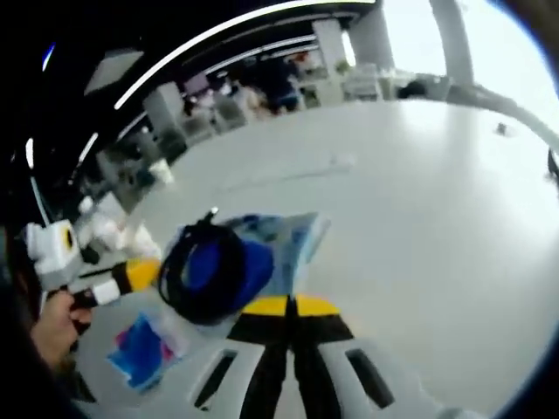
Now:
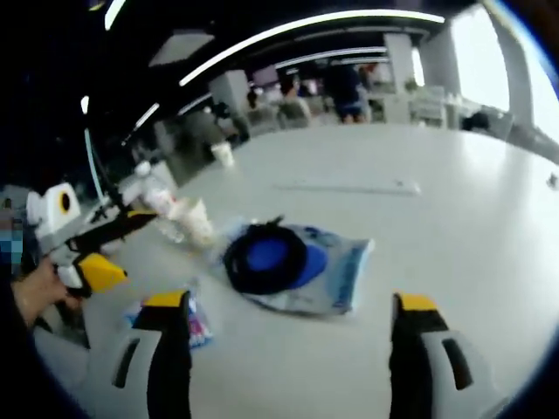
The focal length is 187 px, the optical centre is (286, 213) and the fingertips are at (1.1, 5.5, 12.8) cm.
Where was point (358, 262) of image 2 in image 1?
[301, 250]
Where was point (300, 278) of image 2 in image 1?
[243, 288]
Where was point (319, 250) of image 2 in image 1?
[261, 246]
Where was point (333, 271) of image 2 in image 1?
[279, 270]
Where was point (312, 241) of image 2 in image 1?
[251, 235]
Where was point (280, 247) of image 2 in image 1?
[212, 253]
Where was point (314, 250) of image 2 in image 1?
[254, 247]
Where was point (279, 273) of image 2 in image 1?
[218, 287]
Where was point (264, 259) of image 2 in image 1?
[200, 274]
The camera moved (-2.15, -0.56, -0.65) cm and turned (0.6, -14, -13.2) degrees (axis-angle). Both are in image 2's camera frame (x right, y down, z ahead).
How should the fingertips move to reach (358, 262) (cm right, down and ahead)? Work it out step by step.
Match in image 1: (301, 250)
Lens distortion: too large to triangulate
Estimated depth ≈ 18.3 cm
Right of the camera ≈ 7.6 cm
Down from the camera ≈ 5.2 cm
Offset = (right, down, depth) - fingertips = (7.6, 5.2, 18.3) - (1.1, 5.5, 12.8) = (6.5, -0.3, 5.5) cm
Between the fingers? no
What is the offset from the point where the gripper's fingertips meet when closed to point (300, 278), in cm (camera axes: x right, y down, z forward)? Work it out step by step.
Match in image 1: (243, 288)
Lens distortion: too large to triangulate
Estimated depth ≈ 20.4 cm
Right of the camera ≈ 1.5 cm
Down from the camera ≈ 7.4 cm
Offset = (right, down, depth) - fingertips = (1.5, 7.4, 20.4) - (1.1, 5.5, 12.8) = (0.4, 1.9, 7.6) cm
Between the fingers? no
